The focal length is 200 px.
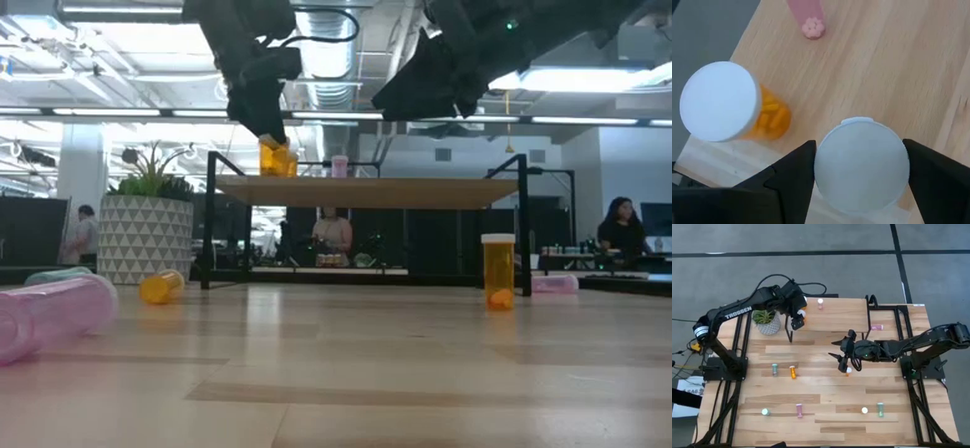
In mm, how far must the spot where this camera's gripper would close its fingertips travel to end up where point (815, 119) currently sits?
72

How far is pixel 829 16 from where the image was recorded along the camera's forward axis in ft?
0.62

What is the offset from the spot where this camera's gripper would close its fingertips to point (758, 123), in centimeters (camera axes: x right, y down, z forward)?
(-6.0, -1.2, 2.3)

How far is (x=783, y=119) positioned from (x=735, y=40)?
130.7 cm

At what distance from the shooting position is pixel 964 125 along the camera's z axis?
28.3 cm

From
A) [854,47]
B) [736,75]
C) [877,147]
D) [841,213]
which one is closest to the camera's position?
[877,147]

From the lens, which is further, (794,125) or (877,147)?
(794,125)

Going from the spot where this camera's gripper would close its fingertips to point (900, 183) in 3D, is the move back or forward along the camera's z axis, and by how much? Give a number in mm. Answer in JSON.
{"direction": "back", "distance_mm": 19}

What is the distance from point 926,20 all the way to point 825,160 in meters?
0.16

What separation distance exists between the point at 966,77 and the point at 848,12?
0.763 ft

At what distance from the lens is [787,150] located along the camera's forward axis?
6.80 inches

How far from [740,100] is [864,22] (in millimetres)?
131

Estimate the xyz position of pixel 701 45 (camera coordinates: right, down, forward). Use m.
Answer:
(-0.738, -0.416, 1.325)

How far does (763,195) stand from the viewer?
5.1 centimetres

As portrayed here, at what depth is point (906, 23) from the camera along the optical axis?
6.86 inches

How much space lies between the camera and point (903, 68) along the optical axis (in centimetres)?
16.9

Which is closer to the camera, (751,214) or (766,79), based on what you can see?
(751,214)

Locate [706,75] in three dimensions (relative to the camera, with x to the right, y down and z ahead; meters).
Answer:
(-0.065, -0.021, 0.120)

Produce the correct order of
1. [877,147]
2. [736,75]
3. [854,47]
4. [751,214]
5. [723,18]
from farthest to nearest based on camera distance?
[723,18] → [854,47] → [736,75] → [877,147] → [751,214]

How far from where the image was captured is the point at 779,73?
0.19 metres

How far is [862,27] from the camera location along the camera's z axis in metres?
0.18

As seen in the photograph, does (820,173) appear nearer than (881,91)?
Yes

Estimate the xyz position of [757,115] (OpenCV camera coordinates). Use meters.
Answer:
(-0.036, 0.002, 0.119)

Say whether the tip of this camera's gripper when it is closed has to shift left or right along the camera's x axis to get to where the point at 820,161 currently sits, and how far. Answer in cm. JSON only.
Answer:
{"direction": "left", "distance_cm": 2.1}

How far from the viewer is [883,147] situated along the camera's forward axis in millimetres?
91

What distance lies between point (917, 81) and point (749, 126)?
0.14 meters

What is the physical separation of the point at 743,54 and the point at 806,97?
0.242 ft
